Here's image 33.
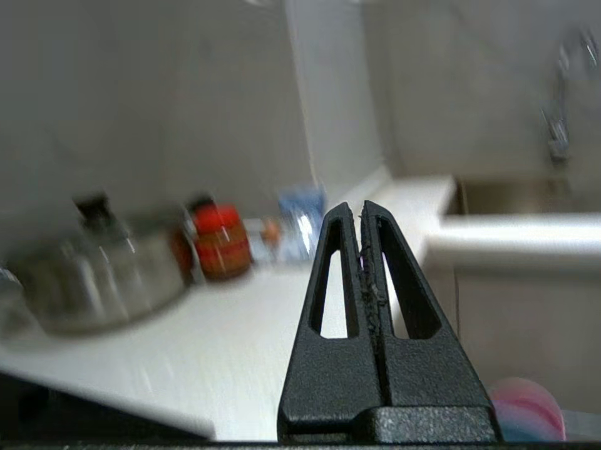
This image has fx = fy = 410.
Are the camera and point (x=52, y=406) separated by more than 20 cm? Yep.
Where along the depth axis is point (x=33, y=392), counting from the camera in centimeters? Looks like 48.0 cm.
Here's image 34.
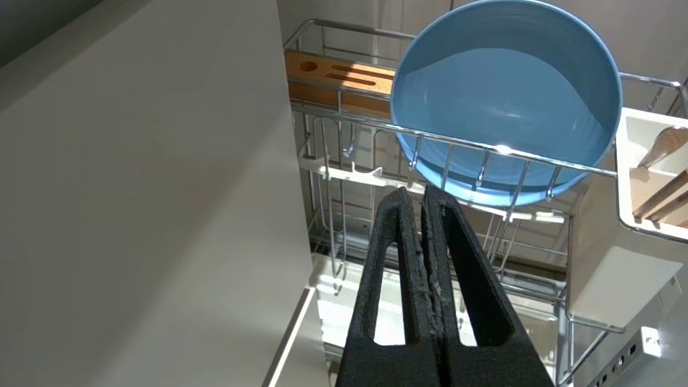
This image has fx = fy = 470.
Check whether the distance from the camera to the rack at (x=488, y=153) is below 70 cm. Yep.
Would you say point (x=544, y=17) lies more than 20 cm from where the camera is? Yep.
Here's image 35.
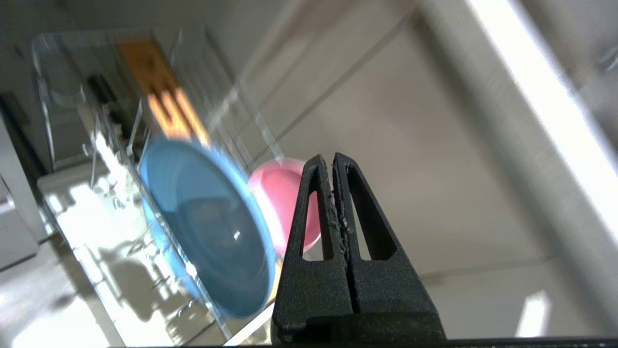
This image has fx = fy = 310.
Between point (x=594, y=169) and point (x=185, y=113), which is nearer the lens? Point (x=594, y=169) is the nearer one.
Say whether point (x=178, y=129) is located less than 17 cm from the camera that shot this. Nope.
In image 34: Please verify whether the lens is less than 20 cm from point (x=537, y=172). Nope.
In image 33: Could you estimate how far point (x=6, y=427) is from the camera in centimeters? The depth is 43.2 cm.
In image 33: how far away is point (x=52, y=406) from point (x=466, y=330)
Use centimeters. Best guess: 66.1 cm.
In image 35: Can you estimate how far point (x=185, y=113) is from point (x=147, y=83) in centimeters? Estimated: 6.4 cm.
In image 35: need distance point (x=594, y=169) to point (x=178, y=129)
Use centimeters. Approximately 45.7 cm.
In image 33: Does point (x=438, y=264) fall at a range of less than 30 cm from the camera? Nope.
